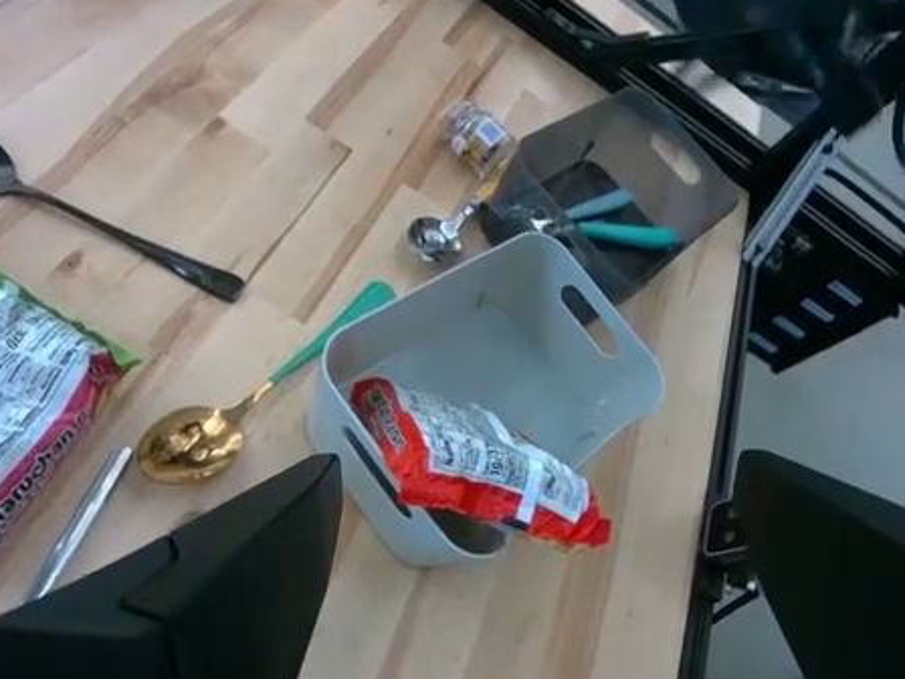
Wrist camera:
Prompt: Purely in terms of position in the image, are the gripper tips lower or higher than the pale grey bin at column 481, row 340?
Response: The gripper tips are lower in the image.

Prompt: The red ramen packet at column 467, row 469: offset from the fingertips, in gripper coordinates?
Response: The hand-frame displacement from the fingertips to the red ramen packet at column 467, row 469 is 1.7cm to the left, 9.2cm down and 16.9cm forward.

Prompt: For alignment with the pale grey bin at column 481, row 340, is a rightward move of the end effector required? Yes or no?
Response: no

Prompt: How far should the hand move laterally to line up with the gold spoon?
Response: For the fingers to line up with the gold spoon, the hand should shift 15.8cm to the left.

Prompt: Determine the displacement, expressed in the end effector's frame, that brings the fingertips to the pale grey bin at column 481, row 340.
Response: In the gripper frame, the offset from the fingertips to the pale grey bin at column 481, row 340 is 1.0cm to the left, 8.8cm down and 34.5cm forward.

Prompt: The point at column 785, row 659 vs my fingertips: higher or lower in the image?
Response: In the image, the point at column 785, row 659 appears lower than the fingertips.

